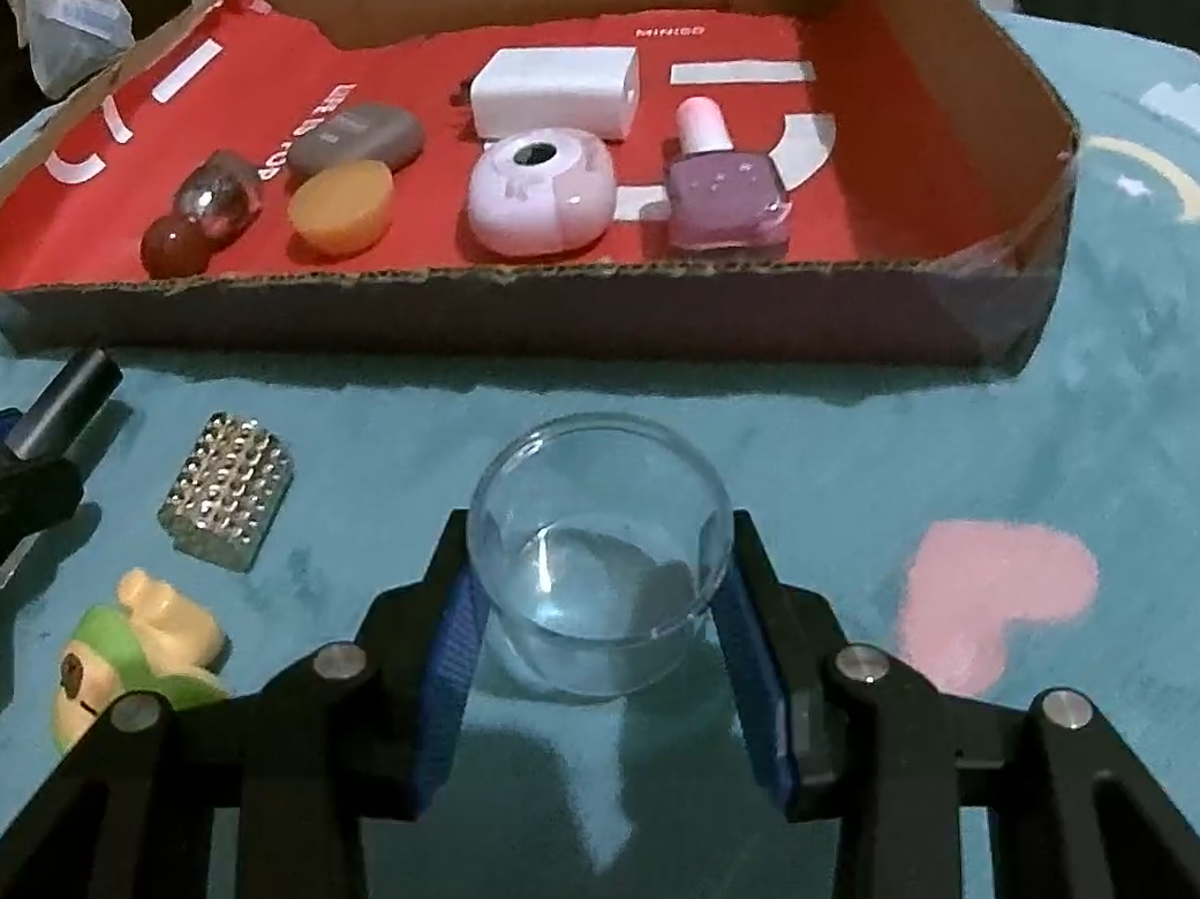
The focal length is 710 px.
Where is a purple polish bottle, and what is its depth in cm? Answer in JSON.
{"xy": [726, 198], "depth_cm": 19.3}
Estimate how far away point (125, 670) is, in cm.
9.9
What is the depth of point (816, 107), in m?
0.266
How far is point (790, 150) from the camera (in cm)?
24.4
